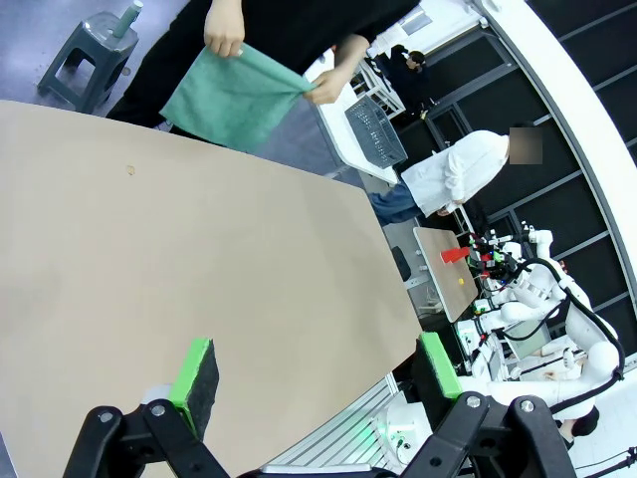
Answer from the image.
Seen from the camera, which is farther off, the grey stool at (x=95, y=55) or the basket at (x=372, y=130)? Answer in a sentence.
The basket is farther.
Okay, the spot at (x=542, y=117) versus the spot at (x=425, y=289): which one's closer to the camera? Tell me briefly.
Looks like the spot at (x=425, y=289).
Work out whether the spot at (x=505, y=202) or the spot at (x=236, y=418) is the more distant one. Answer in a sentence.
The spot at (x=505, y=202) lies farther out.
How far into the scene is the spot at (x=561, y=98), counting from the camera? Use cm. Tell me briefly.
Close to 325 cm.
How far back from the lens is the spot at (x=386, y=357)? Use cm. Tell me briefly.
Estimated at 90 cm.
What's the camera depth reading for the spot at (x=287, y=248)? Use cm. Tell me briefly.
76 cm, roughly.
